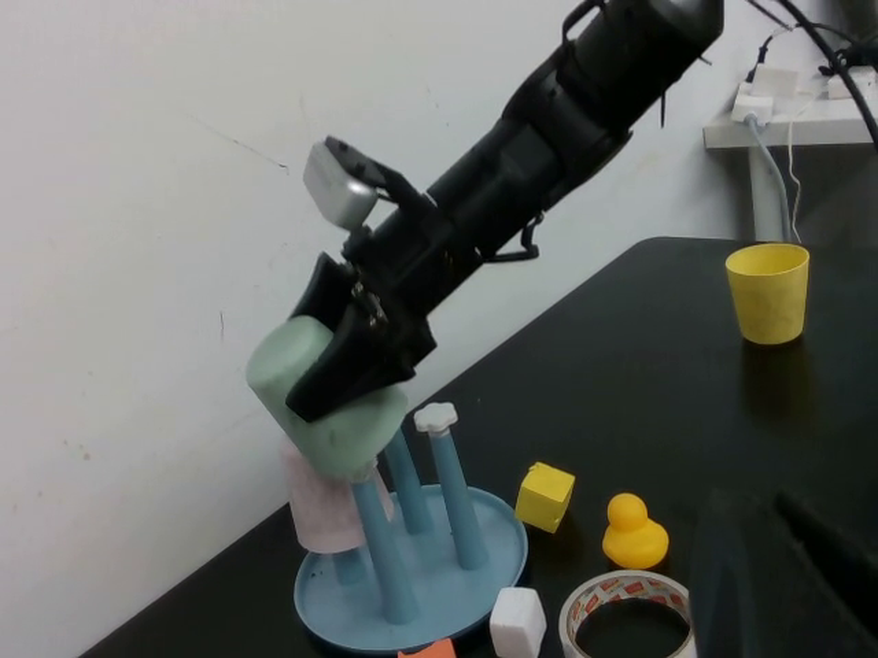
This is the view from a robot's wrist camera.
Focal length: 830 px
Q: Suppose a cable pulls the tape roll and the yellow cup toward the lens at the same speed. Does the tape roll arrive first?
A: yes
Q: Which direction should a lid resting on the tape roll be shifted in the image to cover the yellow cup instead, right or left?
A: right
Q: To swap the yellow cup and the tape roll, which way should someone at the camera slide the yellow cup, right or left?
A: left
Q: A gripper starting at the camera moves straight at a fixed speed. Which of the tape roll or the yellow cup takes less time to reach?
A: the tape roll
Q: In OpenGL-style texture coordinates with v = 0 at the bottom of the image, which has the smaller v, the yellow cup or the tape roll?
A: the tape roll
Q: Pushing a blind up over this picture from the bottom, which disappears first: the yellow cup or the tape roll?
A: the tape roll
